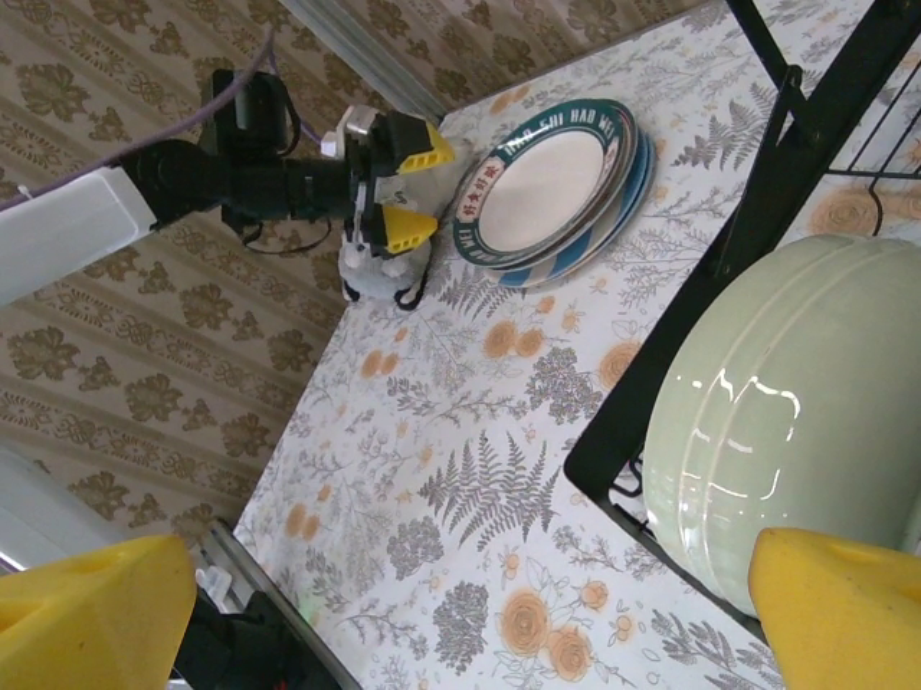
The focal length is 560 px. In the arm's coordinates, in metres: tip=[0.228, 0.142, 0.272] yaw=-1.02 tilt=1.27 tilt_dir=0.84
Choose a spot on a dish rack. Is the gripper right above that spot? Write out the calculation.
Dish rack: pixel (808, 130)
Going straight down, the gripper lands: below the picture
Gap right in the picture ≈ 0.102 m
Gap up in the picture ≈ 0.269 m
Picture right, in the arm's axes = (cos(yaw), sin(yaw)) = (cos(-1.02), sin(-1.02)) = (0.523, -0.852)
Picture up, in the arm's axes = (-sin(yaw), cos(yaw)) = (0.852, 0.523)
Move = gap right * picture right + gap up * picture up = 0.102 * (0.523, -0.852) + 0.269 * (0.852, 0.523) = (0.283, 0.054) m
New position = tip + move = (0.228, 0.142) + (0.283, 0.054) = (0.511, 0.196) m
Length of the move = sqrt(0.283^2 + 0.054^2) = 0.288 m
Lined up (within 0.02 m)? 0.288 >= 0.02, so no
